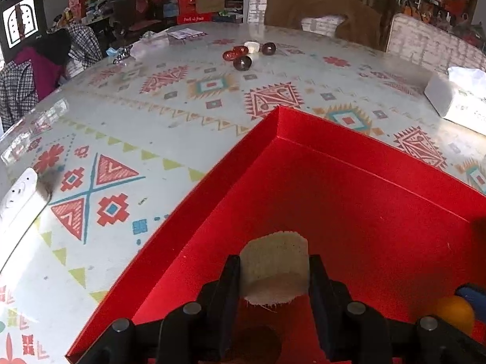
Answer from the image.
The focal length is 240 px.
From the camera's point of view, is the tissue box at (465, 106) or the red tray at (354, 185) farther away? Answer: tissue box
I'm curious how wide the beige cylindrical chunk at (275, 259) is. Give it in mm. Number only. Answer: 30
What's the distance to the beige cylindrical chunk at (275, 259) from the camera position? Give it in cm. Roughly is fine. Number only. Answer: 10
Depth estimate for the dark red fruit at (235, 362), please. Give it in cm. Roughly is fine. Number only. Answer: 9
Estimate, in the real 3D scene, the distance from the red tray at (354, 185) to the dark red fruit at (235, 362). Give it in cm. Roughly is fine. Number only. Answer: 15
